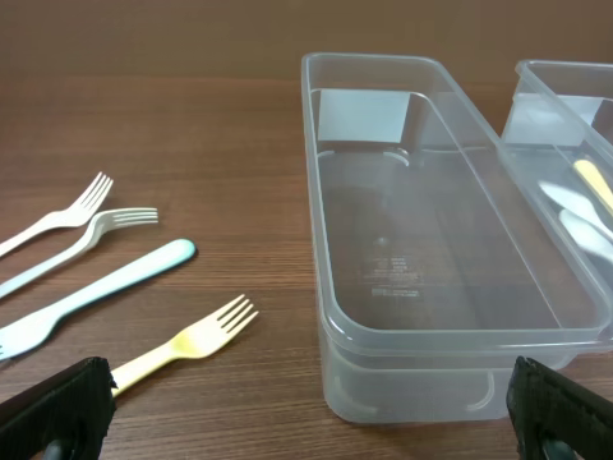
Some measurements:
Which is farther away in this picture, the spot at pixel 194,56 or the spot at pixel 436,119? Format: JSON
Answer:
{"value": "spot at pixel 194,56"}
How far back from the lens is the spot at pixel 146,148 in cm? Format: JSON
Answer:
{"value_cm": 43.1}
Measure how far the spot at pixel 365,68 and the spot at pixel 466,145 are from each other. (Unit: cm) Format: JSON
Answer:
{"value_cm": 12.7}
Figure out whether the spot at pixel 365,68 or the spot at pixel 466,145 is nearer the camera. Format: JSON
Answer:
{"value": "spot at pixel 466,145"}
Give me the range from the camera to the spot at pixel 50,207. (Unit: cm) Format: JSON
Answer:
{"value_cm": 35.7}
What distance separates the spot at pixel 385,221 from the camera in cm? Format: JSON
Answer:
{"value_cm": 36.3}
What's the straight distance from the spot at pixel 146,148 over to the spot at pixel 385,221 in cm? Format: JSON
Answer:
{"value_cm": 25.6}
